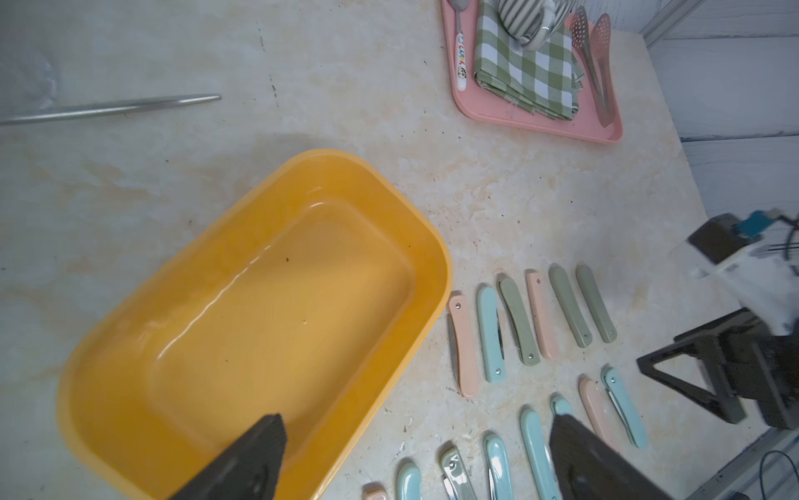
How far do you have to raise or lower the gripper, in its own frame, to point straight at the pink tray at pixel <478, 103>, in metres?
Move 0.094 m up.
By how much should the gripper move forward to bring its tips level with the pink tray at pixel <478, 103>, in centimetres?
36.4 cm more.
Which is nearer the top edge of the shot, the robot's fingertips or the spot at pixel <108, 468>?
The robot's fingertips are nearer the top of the shot than the spot at pixel <108, 468>.
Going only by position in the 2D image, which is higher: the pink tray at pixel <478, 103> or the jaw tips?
In the 2D image, the pink tray at pixel <478, 103> appears higher than the jaw tips.
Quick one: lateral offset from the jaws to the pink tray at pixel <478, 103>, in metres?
Something like 0.098 m right.
